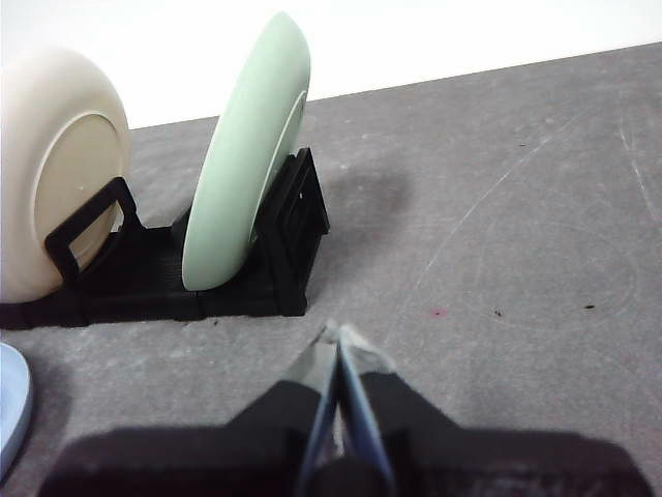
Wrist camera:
how far away is pixel column 414, row 35 from the camera in this shot
[a] 68.4 centimetres [b] 37.7 centimetres [c] 20.8 centimetres
a
Which object lies further away from the lens, pixel column 589, row 312 or pixel column 610, row 382?
[a] pixel column 610, row 382 [b] pixel column 589, row 312
b
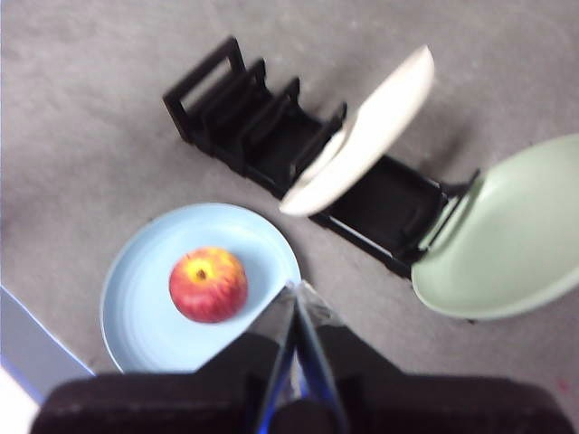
how far away is pixel column 67, row 218 from the camera in this shot
[a] 47.7 centimetres [b] 100.9 centimetres [c] 451.8 centimetres [d] 213.6 centimetres
a
Which object lies further away from the lens, pixel column 120, row 58 or pixel column 157, row 368?
[a] pixel column 120, row 58 [b] pixel column 157, row 368
a
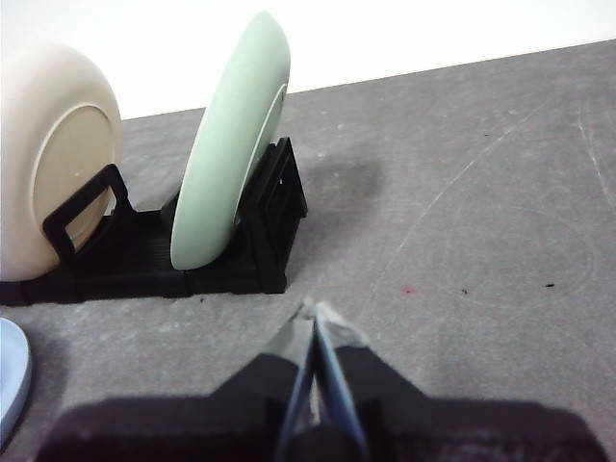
how far away is pixel column 453, row 244 from the camera in this shot
[a] 33.6 centimetres [b] 11.3 centimetres [c] 16.3 centimetres [d] 23.4 centimetres
a
Which object lies further away from the lens, pixel column 33, row 146 or pixel column 463, row 122?
[a] pixel column 463, row 122 [b] pixel column 33, row 146
a
